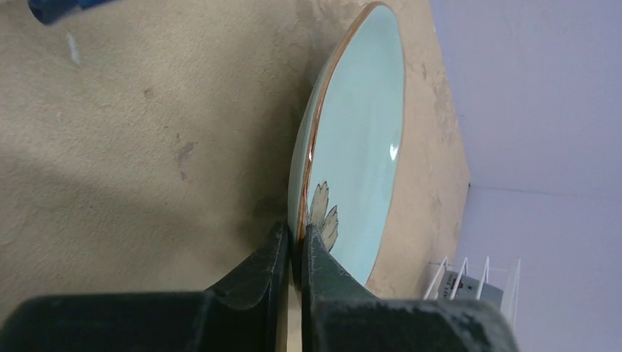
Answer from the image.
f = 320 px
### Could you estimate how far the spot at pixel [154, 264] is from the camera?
13.5 centimeters.

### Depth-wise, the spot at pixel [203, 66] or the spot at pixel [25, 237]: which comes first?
The spot at pixel [25, 237].

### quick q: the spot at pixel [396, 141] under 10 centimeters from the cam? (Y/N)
N.

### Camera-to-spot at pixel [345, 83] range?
19.1 centimeters.

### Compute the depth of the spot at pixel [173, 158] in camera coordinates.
13.8 centimeters.

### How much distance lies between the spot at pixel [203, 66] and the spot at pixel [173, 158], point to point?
4.5 centimeters.

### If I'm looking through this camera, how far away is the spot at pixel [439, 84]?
45.8 centimeters.

